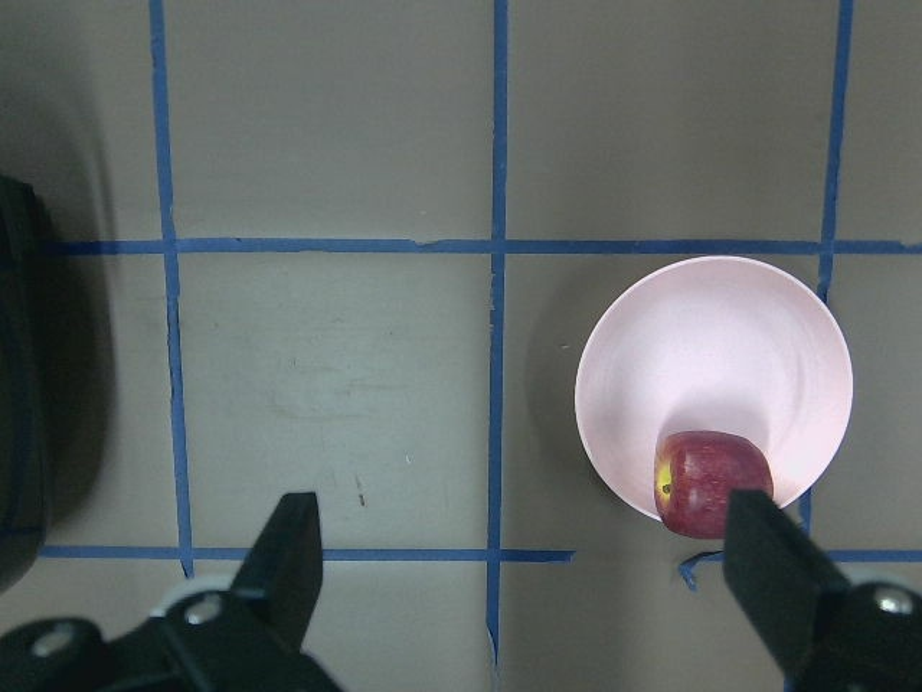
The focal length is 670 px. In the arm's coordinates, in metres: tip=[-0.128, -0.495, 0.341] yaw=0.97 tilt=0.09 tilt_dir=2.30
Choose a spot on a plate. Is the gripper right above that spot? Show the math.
Plate: pixel (722, 345)
Where the gripper would land: (489, 341)
Gap right in the picture ≈ 0.171 m
Gap up in the picture ≈ -0.005 m
Picture right, in the arm's axes = (cos(yaw), sin(yaw)) = (cos(0.97), sin(0.97)) = (0.565, 0.825)
Picture up, in the arm's axes = (-sin(yaw), cos(yaw)) = (-0.825, 0.565)
Move = gap right × picture right + gap up × picture up = 0.171 × (0.565, 0.825) + (-0.005) × (-0.825, 0.565) = (0.101, 0.138) m
Goal = tip + move = (-0.128, -0.495) + (0.101, 0.138) = (-0.027, -0.357) m
Length of the move = √(0.101² + 0.138²) = 0.171 m
Lined up (within 0.02 m)? 0.171 ≥ 0.02, so no
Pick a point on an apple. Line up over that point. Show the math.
Apple: pixel (702, 464)
Where the gripper would land: (489, 341)
Gap right in the picture ≈ 0.136 m
Gap up in the picture ≈ -0.075 m
Picture right, in the arm's axes = (cos(yaw), sin(yaw)) = (cos(0.97), sin(0.97)) = (0.565, 0.825)
Picture up, in the arm's axes = (-sin(yaw), cos(yaw)) = (-0.825, 0.565)
Move = gap right × picture right + gap up × picture up = 0.136 × (0.565, 0.825) + (-0.075) × (-0.825, 0.565) = (0.139, 0.070) m
Goal = tip + move = (-0.128, -0.495) + (0.139, 0.070) = (0.011, -0.425) m
Length of the move = √(0.139² + 0.070²) = 0.156 m
Lined up to begin with (within 0.02 m)? 0.156 ≥ 0.02, so no
